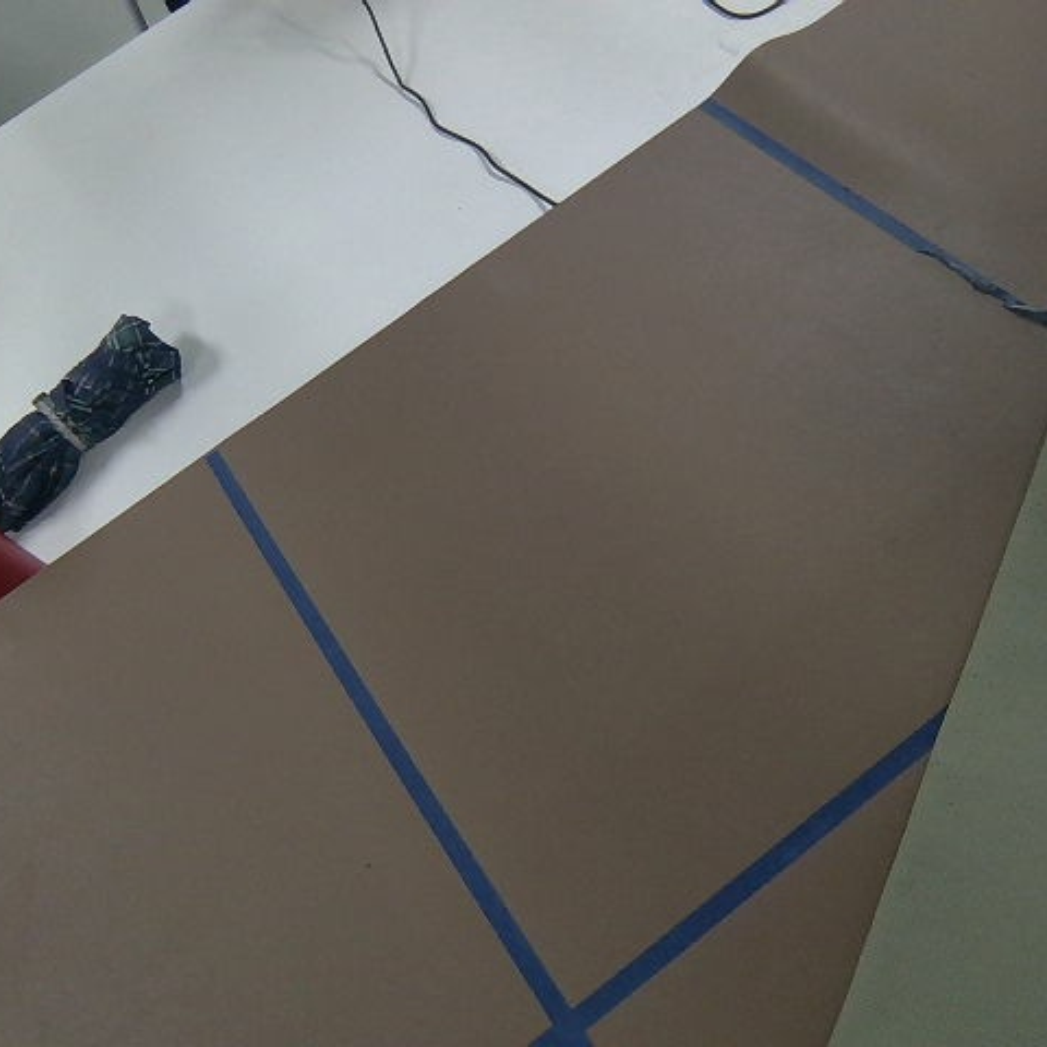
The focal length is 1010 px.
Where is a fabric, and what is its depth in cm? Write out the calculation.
Position in the image: (27, 470)
Edges: (38, 397), (89, 448)
Apparent span = √((89 − 38)² + (448 − 397)²) = 72 px
Real span ≈ 5.3 cm
Distance from the camera = focal length × real span / apparent span = 1010 × 5.3 / 72 = 74.3 cm
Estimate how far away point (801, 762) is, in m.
0.46
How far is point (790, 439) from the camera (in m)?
0.54
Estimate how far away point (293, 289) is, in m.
0.85
